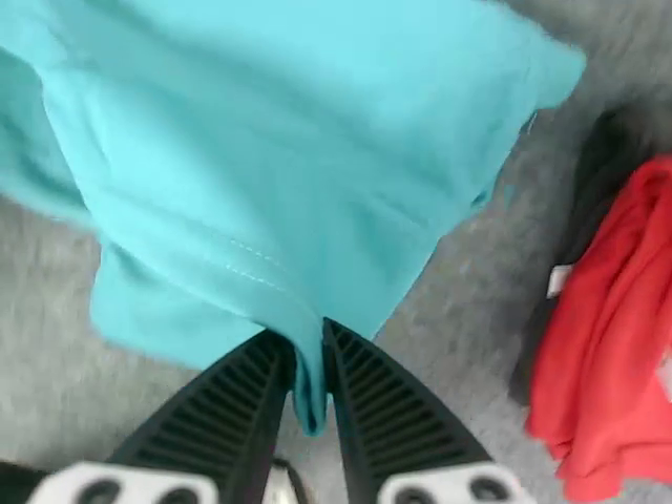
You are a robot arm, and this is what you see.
Point <617, 253> — depth? Tell me briefly.
It's 7.6 inches away.
Point <597, 196> — depth? Tell me briefly.
It's 8.1 inches away.
Point <385, 371> — depth? Tell me briefly.
It's 4.3 inches away.
Point <642, 78> — depth? Tell me briefly.
It's 8.4 inches away.
Point <101, 263> — depth? Tell me briefly.
It's 9.0 inches away.
Point <418, 323> — depth? Tell me briefly.
It's 9.9 inches away.
